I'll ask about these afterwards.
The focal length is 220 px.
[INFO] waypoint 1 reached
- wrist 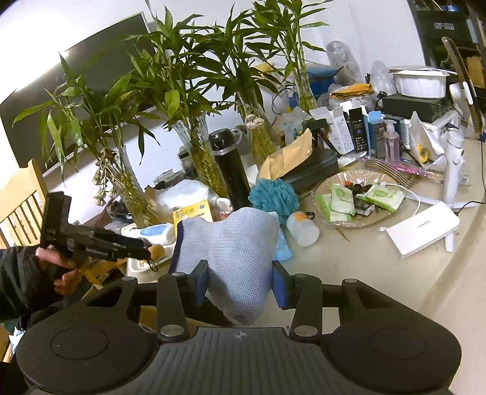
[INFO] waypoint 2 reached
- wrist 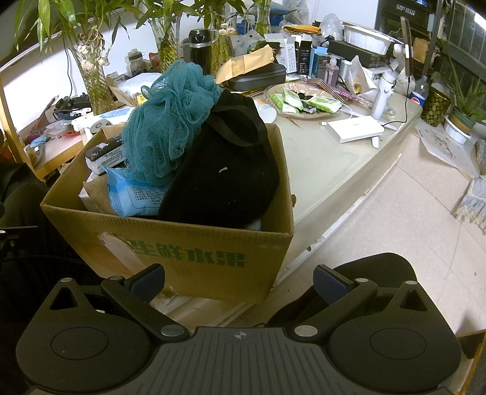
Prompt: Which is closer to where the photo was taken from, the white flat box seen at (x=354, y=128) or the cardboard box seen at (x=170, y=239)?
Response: The closer one is the cardboard box.

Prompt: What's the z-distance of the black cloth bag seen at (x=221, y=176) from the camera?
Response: Its depth is about 0.175 meters.

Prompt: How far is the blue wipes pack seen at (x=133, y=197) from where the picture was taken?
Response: 0.181 meters.

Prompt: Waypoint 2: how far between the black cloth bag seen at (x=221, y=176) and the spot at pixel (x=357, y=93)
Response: That's roughly 0.777 meters.

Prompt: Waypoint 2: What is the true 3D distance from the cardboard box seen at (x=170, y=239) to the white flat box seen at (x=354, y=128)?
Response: 0.563 meters or so.

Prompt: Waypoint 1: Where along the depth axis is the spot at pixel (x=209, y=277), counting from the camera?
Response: Close to 0.129 meters.

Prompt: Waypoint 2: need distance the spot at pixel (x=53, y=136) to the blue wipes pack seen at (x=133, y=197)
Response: Somewhere around 0.880 meters.

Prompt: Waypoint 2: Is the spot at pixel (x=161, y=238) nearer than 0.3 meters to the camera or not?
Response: Yes

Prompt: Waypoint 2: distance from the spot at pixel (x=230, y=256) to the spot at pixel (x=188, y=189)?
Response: Looks like 0.066 meters.

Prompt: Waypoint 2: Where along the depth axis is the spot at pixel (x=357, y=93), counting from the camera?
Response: Maybe 0.671 meters.

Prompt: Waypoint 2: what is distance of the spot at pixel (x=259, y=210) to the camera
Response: 0.214 meters, roughly.

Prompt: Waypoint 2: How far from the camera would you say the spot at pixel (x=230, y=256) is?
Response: I'd say 0.191 meters.

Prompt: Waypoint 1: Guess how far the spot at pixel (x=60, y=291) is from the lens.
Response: Approximately 0.287 meters.

